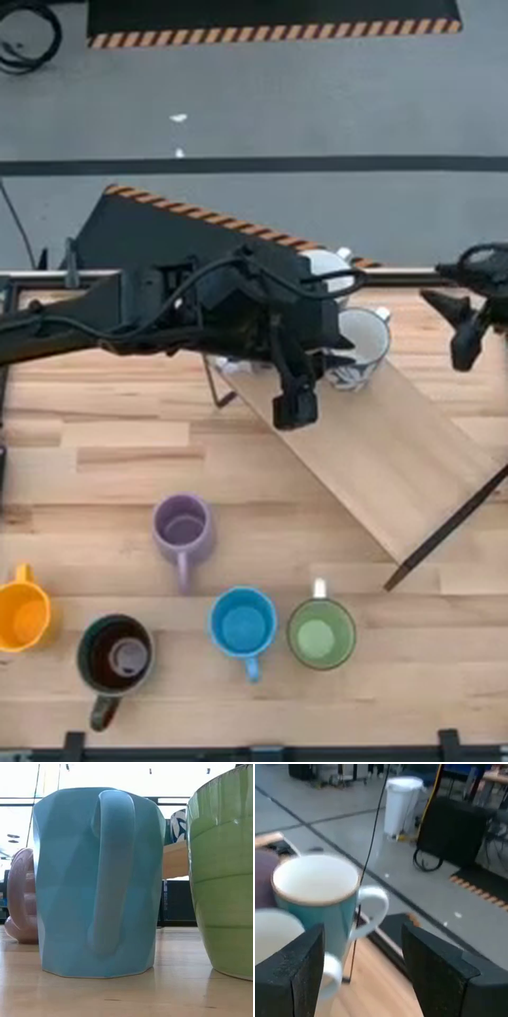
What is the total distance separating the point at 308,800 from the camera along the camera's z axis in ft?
12.10

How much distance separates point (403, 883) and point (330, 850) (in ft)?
2.98

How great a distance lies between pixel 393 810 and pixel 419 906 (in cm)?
136.0

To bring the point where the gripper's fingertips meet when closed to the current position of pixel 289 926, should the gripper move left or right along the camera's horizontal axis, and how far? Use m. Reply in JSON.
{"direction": "left", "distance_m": 0.079}

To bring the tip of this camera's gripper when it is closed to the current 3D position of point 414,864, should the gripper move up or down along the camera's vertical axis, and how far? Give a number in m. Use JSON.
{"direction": "up", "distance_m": 0.293}

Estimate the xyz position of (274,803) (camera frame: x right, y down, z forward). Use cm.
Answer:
(-171.2, -141.0, 343.3)

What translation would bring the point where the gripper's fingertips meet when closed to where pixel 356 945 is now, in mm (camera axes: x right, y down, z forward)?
(-49, 103, 398)

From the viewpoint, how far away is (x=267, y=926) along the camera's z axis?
0.20m

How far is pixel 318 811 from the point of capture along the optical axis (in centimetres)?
335.0

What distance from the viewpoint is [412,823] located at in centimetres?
322.9

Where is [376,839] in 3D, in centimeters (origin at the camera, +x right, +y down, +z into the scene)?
(-7.3, -62.7, 284.6)

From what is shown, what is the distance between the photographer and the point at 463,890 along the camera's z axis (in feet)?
7.23

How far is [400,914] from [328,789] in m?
3.42

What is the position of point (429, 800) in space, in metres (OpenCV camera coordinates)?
(0.470, -0.903, 2.389)

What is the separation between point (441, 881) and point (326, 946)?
2119 mm

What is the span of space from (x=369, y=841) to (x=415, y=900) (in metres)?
1.13

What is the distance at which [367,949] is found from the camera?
0.50 m

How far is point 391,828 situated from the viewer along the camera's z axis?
113.74 inches

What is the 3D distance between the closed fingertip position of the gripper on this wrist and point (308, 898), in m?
0.12

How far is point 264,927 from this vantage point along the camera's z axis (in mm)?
198

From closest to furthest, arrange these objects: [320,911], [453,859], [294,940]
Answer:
[294,940] → [320,911] → [453,859]

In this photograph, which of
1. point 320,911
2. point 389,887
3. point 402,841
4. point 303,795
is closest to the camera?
point 320,911

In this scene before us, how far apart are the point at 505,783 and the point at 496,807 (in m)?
0.34

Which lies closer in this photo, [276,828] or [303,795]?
[276,828]

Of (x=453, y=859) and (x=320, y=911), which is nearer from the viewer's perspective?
(x=320, y=911)

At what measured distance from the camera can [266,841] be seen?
789 mm

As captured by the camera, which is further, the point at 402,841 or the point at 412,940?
the point at 402,841
